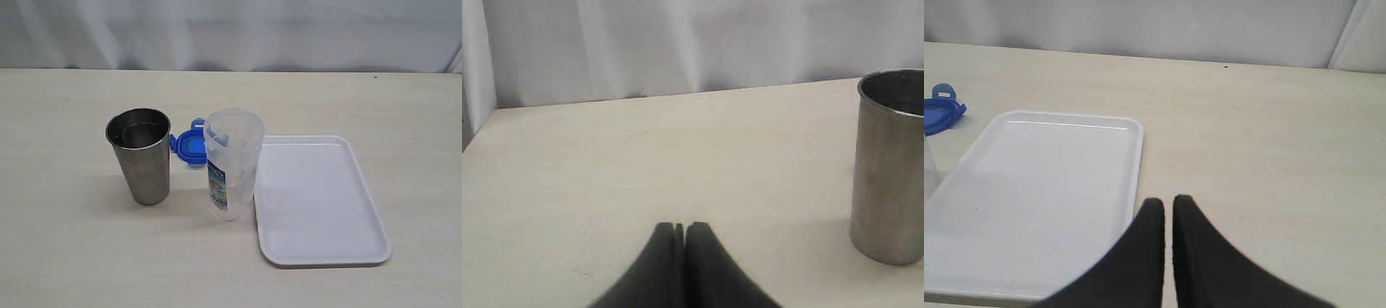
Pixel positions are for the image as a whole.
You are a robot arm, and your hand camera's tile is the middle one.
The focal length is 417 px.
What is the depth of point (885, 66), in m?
0.710
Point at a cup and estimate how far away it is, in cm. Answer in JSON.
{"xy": [907, 165], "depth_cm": 29.7}
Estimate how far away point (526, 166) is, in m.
0.532
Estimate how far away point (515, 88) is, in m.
0.668
